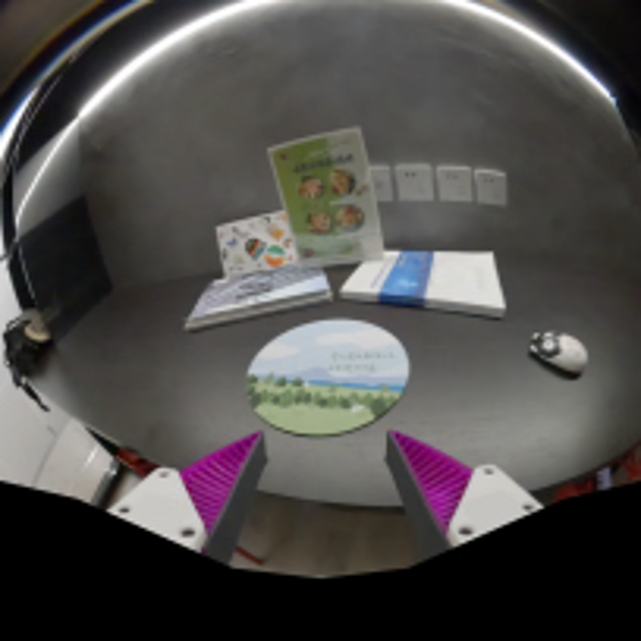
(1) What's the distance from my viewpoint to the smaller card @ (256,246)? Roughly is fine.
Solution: 70 cm
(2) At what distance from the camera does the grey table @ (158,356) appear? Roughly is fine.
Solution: 46 cm
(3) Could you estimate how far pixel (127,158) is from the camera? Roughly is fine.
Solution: 63 cm
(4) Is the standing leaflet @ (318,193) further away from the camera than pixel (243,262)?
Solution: No
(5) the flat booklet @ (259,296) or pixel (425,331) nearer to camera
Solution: Pixel (425,331)
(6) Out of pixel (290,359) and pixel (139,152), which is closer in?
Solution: Pixel (290,359)
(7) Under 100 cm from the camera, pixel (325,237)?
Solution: Yes
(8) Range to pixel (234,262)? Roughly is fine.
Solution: 71 cm
